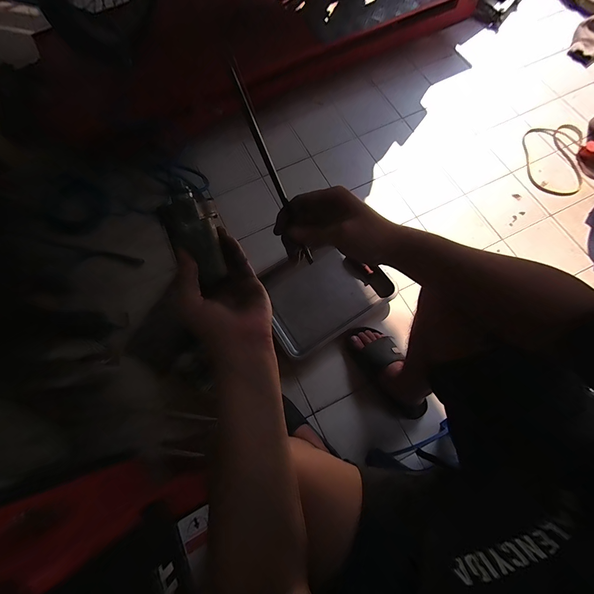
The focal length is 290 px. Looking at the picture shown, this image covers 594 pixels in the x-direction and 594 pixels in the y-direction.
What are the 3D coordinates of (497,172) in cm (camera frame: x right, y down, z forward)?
(69.2, -43.0, 100.9)

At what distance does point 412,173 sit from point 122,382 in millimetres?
1152

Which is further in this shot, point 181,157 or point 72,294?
point 181,157

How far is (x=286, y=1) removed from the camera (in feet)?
3.581

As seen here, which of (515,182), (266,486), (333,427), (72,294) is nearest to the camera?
(266,486)

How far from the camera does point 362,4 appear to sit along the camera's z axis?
1084 mm

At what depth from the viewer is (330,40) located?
1.106m

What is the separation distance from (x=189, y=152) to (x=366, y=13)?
826mm

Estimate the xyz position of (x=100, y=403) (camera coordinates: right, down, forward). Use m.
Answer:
(-0.528, 0.286, 0.786)

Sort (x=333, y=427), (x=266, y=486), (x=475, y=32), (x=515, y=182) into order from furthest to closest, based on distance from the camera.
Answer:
1. (x=475, y=32)
2. (x=515, y=182)
3. (x=333, y=427)
4. (x=266, y=486)

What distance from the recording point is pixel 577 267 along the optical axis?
2.958 ft

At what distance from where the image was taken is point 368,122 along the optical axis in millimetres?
1109

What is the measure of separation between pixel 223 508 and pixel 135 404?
69.4 cm

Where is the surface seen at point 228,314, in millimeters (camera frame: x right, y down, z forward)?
(-70, 18, 299)

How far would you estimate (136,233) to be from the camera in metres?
1.061

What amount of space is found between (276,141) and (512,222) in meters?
0.861

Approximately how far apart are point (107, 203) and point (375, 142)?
3.286 feet

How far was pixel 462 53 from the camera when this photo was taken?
1230 millimetres

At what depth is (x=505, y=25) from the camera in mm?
1243

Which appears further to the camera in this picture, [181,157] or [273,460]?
[181,157]

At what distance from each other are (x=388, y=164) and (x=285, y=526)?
108.2 centimetres

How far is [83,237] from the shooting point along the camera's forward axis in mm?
992

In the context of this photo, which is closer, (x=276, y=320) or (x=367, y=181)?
(x=276, y=320)
